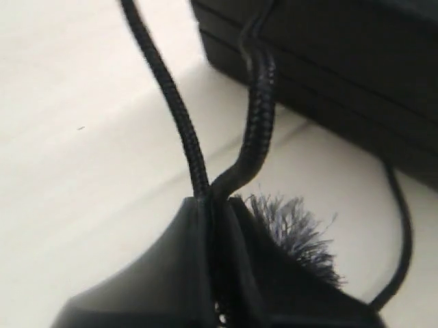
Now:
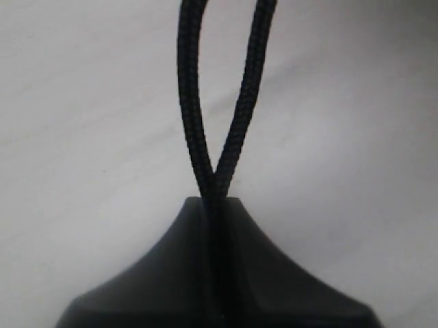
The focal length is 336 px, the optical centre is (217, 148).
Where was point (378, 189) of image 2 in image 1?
hidden
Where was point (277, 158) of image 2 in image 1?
hidden
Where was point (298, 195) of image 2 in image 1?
hidden
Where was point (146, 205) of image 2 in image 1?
[68, 297]
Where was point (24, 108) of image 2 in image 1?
out of view
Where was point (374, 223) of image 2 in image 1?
hidden
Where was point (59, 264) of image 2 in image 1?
out of view
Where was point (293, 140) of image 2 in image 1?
hidden
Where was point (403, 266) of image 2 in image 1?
hidden
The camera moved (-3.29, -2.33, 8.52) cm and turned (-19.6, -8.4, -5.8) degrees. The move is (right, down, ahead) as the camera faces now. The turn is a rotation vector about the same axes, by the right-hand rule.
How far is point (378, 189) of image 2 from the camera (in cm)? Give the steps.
In image 1: hidden, so can't triangulate
Estimated depth ~ 17.6 cm
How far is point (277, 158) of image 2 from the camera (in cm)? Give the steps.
In image 1: hidden, so can't triangulate
Estimated depth ~ 18.2 cm
